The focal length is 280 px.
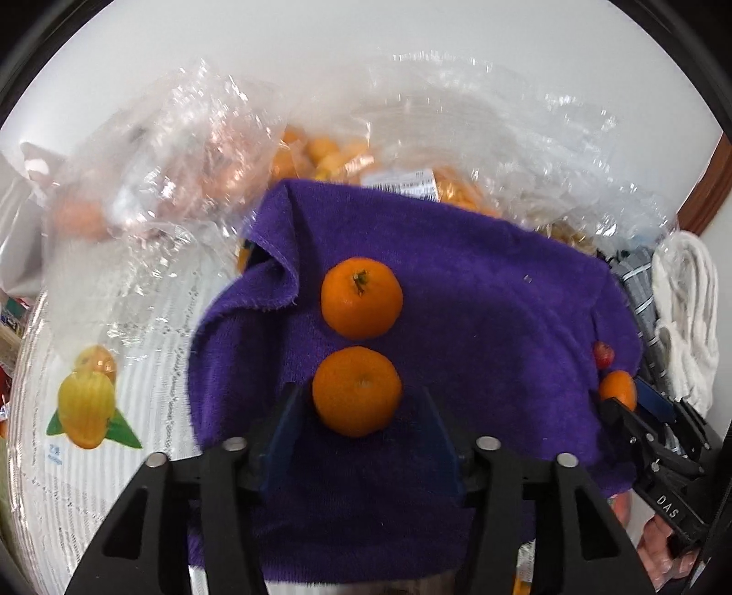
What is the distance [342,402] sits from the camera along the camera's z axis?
108 mm

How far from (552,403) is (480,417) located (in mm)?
65

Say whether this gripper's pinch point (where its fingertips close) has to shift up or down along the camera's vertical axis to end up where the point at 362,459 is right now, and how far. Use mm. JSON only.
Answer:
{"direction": "down", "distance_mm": 32}

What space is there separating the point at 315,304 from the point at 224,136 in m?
0.129

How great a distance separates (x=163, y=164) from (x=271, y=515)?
208 millimetres

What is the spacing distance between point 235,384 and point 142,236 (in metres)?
0.139

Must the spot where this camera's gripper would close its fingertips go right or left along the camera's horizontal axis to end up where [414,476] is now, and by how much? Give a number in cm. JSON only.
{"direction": "right", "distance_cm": 2.6}

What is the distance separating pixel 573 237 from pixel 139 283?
382 millimetres

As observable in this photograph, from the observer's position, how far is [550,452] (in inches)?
5.35

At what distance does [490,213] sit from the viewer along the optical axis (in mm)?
191

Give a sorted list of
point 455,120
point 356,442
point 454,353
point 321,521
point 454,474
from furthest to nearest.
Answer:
point 455,120 → point 454,353 → point 356,442 → point 321,521 → point 454,474

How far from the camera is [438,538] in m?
0.103

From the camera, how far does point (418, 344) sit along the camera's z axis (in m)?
0.157

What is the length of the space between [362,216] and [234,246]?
8.3 cm

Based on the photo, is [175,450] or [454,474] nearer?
[454,474]

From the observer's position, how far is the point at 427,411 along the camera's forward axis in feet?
0.312

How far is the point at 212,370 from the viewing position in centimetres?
9.7

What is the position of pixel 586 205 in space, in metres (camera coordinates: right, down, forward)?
(0.217, -0.108, 0.190)

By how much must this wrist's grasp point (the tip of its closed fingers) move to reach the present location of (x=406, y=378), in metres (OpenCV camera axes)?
(0.024, -0.003, 0.014)

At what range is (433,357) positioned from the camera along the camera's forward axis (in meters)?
0.154

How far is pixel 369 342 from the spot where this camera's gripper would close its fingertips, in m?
0.031

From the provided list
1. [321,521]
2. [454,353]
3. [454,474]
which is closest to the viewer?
[454,474]

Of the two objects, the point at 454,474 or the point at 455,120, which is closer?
the point at 454,474

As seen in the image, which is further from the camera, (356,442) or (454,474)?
(356,442)

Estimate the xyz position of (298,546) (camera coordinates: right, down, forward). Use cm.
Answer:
(-2.8, 9.9, 9.0)

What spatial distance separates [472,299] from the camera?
182 mm

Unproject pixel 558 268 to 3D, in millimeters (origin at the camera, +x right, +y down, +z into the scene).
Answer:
(177, -44, 205)
